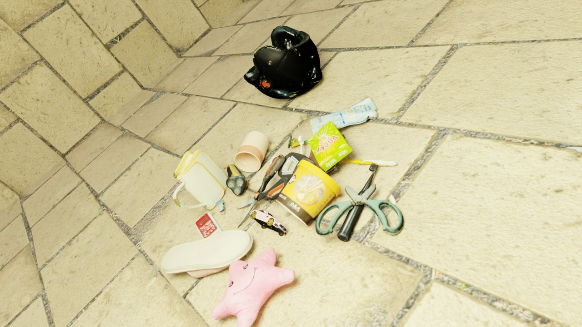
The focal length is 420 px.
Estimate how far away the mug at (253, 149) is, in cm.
129.5
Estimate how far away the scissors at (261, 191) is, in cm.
109.4
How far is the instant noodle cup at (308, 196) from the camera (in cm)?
97.1
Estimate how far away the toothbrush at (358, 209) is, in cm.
92.4
